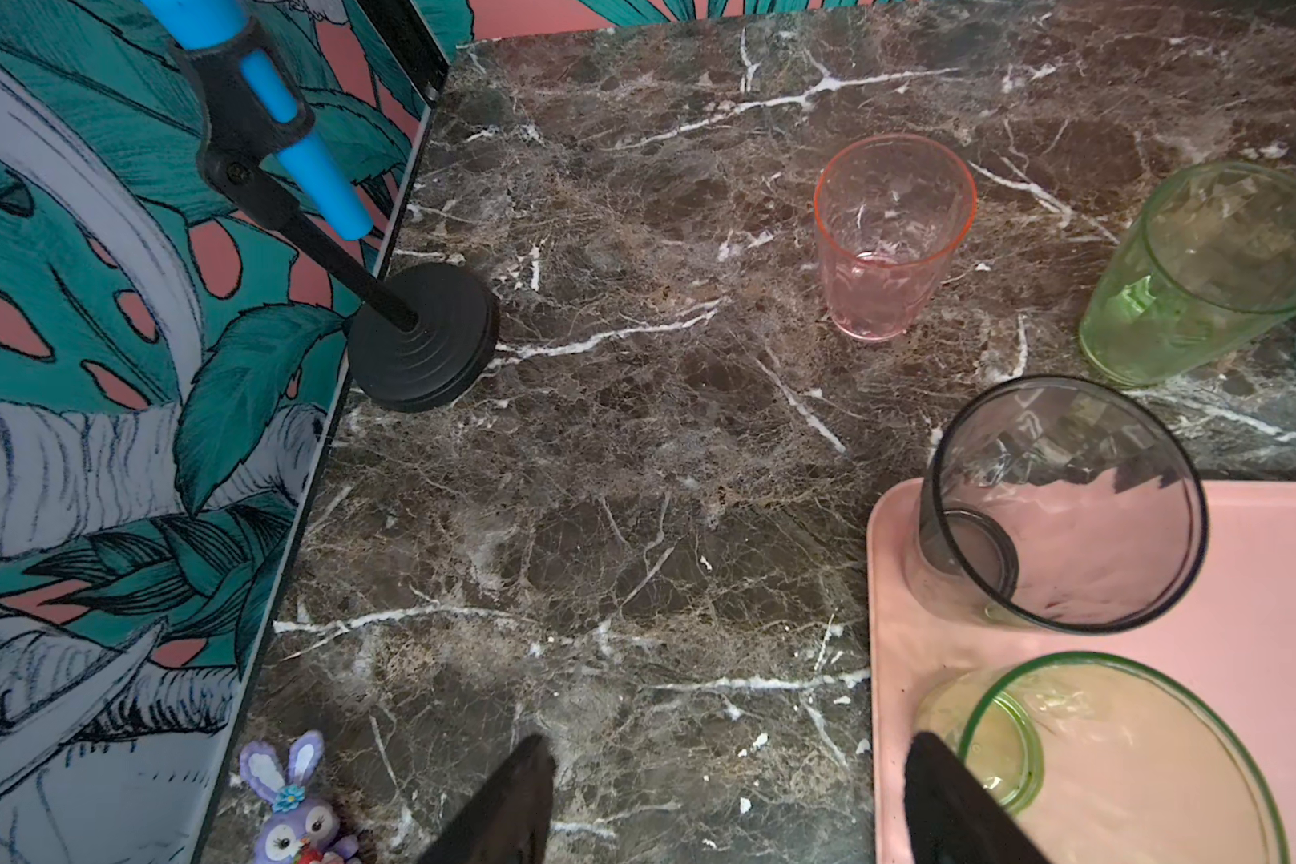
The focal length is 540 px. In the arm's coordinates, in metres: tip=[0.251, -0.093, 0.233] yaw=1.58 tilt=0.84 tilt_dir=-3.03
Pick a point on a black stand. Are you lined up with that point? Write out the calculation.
Black stand: pixel (425, 321)
Where the gripper would land if it went straight down: (762, 707)
Error right in the picture: about -0.237 m
Error up in the picture: about 0.242 m
Picture right, in the arm's axes = (cos(yaw), sin(yaw)) = (cos(1.58), sin(1.58)) = (-0.009, 1.000)
Picture up, in the arm's axes = (-sin(yaw), cos(yaw)) = (-1.000, -0.009)
Move = error right * picture right + error up * picture up = -0.237 * (-0.009, 1.000) + 0.242 * (-1.000, -0.009) = (-0.240, -0.239) m
Target = tip + move = (0.251, -0.093) + (-0.240, -0.239) = (0.011, -0.332) m
Length of the move = sqrt((-0.240)^2 + (-0.239)^2) = 0.339 m
Lined up (within 0.02 m)? 0.339 >= 0.02, so no
